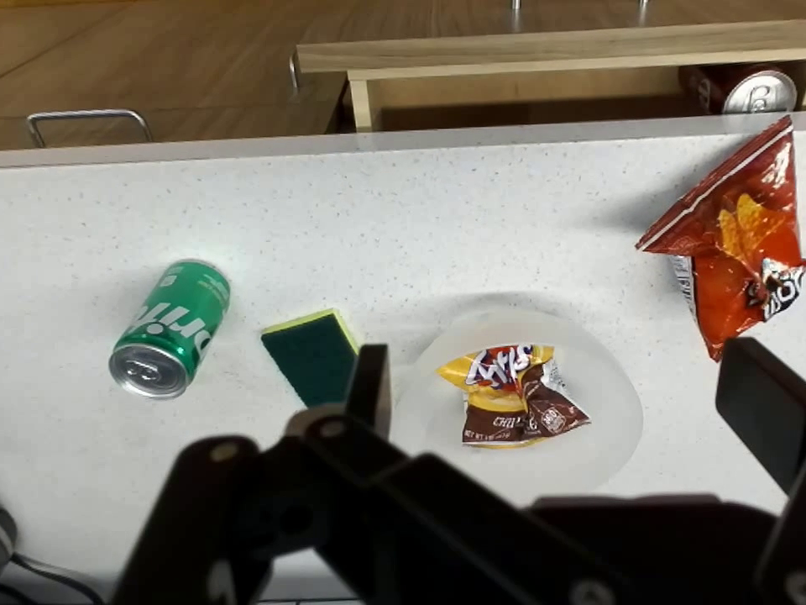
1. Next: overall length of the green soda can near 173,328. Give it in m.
That's around 0.111 m.
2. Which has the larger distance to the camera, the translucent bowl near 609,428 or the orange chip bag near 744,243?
The translucent bowl is more distant.
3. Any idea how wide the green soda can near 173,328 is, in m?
Maybe 0.054 m.
